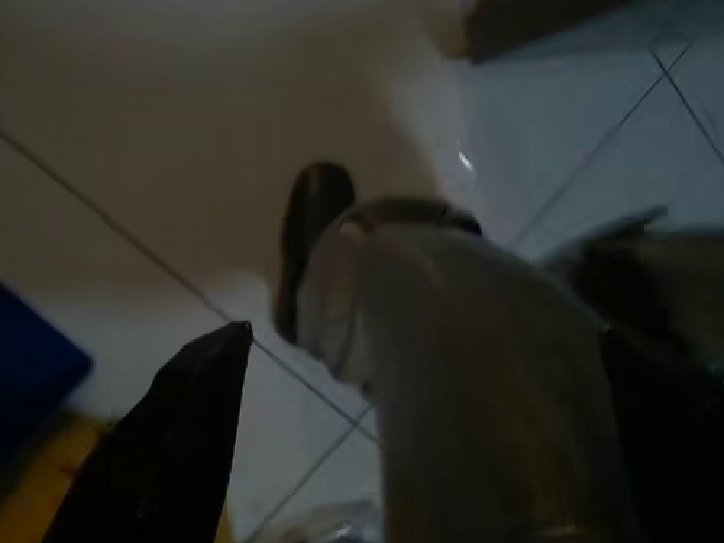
Of the spot at pixel (174, 364) and the spot at pixel (120, 268), the more remote from the camera is the spot at pixel (120, 268).
Seen from the camera, of the spot at pixel (692, 390) and the spot at pixel (529, 216) the further one is the spot at pixel (529, 216).
The depth of the spot at pixel (459, 96) is 0.64 m.
From where the picture was taken, the spot at pixel (272, 432) is about 0.68 m away.
